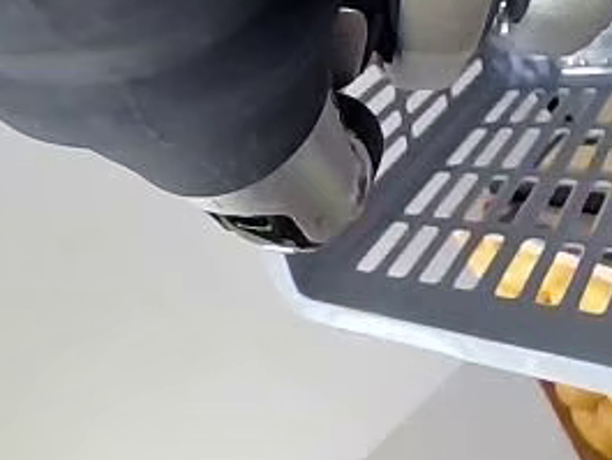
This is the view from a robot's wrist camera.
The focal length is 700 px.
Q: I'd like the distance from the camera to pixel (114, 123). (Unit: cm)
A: The camera is 7.2 centimeters from pixel (114, 123).
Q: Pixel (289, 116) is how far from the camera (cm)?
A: Somewhere near 7.9 centimeters.
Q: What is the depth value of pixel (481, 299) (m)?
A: Pixel (481, 299) sits about 0.282 meters away.
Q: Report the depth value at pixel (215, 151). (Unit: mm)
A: 77 millimeters.
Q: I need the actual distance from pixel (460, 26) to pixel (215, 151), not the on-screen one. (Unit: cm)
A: Best guess: 4.0 centimeters.
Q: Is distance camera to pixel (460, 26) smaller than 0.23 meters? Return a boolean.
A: True
